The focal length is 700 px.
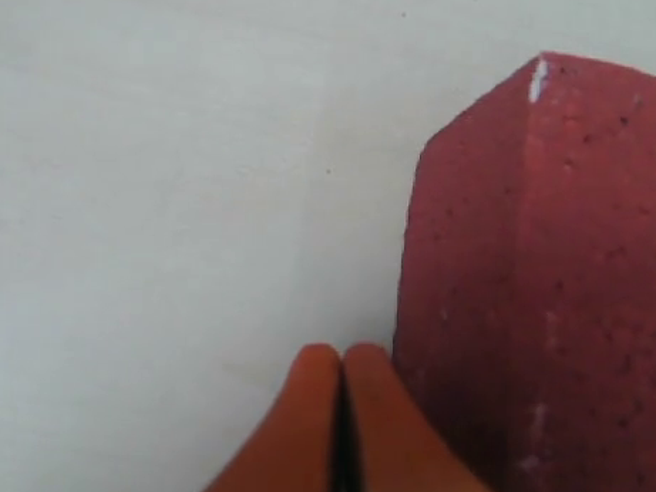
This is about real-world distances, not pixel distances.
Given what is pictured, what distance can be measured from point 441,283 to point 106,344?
6.3 centimetres

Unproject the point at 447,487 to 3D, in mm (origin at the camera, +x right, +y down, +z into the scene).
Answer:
(13, 25, 76)

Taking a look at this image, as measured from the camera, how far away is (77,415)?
13.0 centimetres

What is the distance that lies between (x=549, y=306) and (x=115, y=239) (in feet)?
0.27

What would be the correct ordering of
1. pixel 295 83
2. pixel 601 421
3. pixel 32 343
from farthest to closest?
pixel 295 83
pixel 32 343
pixel 601 421

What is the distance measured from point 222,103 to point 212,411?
63mm

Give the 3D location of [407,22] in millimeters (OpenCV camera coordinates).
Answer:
(19, -52, 162)

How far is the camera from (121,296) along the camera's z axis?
0.443 feet

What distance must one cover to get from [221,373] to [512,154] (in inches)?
2.75

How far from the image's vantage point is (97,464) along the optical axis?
0.13 metres

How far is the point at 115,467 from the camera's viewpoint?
0.13m

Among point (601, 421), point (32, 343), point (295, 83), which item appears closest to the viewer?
point (601, 421)

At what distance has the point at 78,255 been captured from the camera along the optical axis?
0.13 metres

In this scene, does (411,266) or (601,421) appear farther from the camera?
(411,266)

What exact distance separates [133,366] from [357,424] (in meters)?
0.06

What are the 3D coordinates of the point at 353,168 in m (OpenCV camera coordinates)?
(0.006, -0.017, 0.152)

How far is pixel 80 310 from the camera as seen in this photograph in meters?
0.13

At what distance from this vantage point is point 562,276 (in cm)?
9.8

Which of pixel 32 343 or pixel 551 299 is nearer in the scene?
pixel 551 299

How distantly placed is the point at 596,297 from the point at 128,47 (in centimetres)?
10.2

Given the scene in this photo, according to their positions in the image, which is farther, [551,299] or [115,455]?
[115,455]

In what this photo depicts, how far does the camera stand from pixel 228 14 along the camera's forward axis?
0.492 feet

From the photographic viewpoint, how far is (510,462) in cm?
9.2
